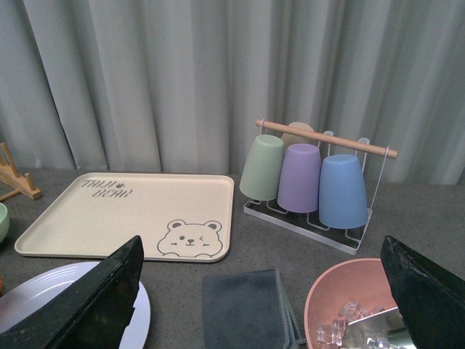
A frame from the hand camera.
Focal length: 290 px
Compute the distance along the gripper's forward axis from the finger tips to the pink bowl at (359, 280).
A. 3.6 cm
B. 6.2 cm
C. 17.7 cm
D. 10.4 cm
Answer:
C
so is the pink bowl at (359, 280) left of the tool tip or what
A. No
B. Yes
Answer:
A
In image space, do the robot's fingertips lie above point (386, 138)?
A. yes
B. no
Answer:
B
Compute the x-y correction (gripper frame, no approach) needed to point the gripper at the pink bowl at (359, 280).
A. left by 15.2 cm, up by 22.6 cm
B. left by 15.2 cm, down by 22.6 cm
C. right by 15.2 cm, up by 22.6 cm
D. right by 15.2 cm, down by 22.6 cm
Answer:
D
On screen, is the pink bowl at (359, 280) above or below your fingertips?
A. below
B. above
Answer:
A
